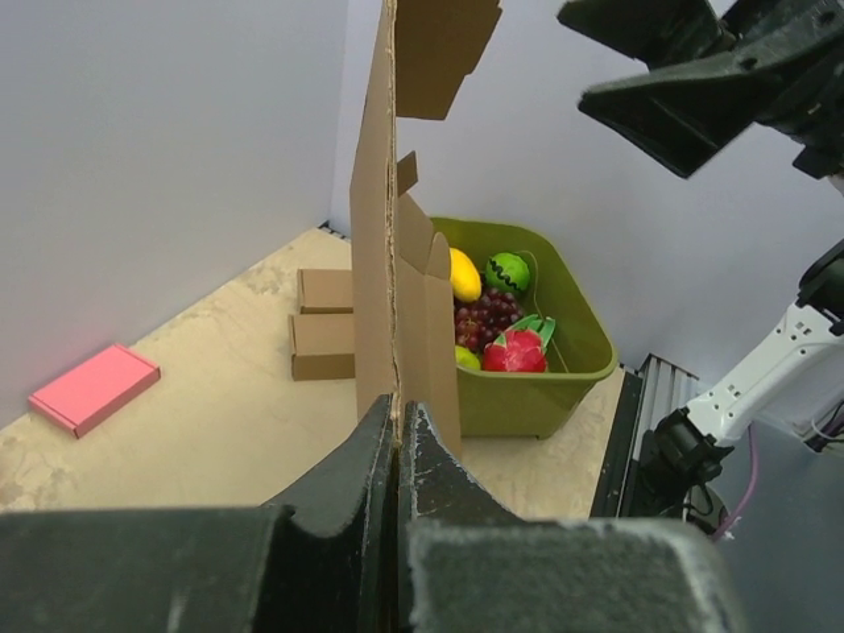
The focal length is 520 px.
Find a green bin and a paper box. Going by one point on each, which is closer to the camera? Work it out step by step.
Green bin: pixel (499, 402), depth ≈ 67.8 cm
Paper box: pixel (321, 336), depth ≈ 78.7 cm
Comparison: 67.8 < 78.7
Answer: green bin
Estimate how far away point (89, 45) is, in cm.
53.3
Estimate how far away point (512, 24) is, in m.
0.794
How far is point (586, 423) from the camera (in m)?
0.835
